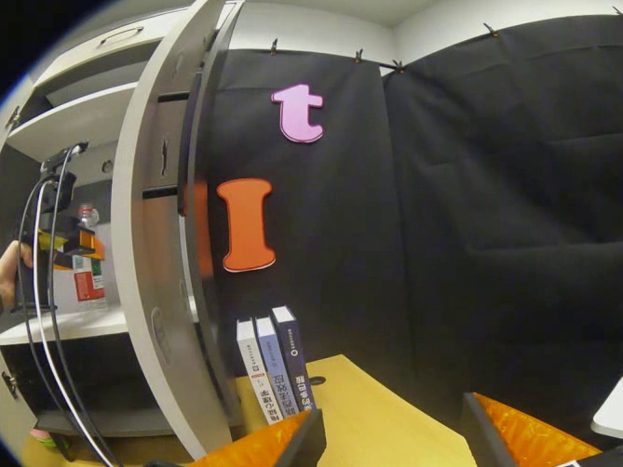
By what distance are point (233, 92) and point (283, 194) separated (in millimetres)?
455

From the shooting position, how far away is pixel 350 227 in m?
0.97

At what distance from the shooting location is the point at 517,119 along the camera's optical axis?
26.74 inches

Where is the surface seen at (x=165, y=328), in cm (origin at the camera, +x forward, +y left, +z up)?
(23.5, 13.9, -8.9)

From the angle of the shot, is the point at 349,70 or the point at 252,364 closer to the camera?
the point at 252,364

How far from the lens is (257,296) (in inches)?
33.91

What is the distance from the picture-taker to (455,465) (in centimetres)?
31.1

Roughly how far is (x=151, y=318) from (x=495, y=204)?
2.926ft

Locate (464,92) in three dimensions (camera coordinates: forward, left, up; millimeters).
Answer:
(831, -479, 590)

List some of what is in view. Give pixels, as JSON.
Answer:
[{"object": "open cabinet door", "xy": [157, 246]}]

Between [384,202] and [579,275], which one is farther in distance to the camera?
[384,202]

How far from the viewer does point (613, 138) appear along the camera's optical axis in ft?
1.41

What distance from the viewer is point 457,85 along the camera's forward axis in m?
0.85

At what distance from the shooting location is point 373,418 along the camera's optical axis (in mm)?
528

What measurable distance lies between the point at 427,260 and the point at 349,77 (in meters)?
0.88

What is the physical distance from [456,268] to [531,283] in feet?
0.84

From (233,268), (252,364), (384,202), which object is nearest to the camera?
(252,364)

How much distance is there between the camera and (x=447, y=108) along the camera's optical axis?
89.3 centimetres
